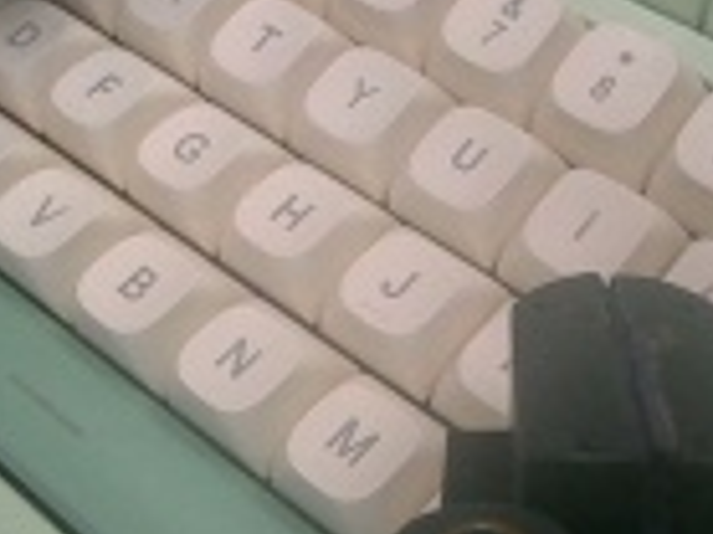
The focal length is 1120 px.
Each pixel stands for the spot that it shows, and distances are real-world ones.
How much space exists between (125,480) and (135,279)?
26mm

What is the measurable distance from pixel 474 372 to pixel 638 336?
46 mm

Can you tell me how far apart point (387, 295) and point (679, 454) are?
0.068m

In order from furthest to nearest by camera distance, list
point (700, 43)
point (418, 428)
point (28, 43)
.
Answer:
point (28, 43) → point (700, 43) → point (418, 428)

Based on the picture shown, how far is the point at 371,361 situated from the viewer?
13.5cm

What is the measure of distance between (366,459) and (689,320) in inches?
2.01

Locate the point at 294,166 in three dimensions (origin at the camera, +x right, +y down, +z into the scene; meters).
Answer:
(-0.007, -0.013, 0.150)

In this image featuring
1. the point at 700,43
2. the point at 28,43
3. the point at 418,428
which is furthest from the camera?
the point at 28,43

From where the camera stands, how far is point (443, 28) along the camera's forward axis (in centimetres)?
15.3

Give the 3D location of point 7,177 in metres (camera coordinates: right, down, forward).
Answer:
(-0.046, -0.012, 0.161)

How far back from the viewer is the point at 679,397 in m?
0.075

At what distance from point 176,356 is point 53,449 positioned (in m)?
0.018

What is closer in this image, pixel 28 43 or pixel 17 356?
pixel 17 356

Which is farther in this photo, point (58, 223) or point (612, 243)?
point (58, 223)

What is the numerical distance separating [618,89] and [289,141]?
0.046 metres

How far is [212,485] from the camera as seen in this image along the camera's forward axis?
130 mm

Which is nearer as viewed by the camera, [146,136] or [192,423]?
[192,423]

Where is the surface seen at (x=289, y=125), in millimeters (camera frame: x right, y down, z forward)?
(-8, -19, 158)

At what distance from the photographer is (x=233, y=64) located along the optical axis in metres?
0.162

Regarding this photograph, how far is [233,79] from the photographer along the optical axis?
161mm

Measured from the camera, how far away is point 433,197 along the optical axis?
5.58 inches

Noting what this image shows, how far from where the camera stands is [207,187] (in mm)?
151

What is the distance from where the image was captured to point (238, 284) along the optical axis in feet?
0.489
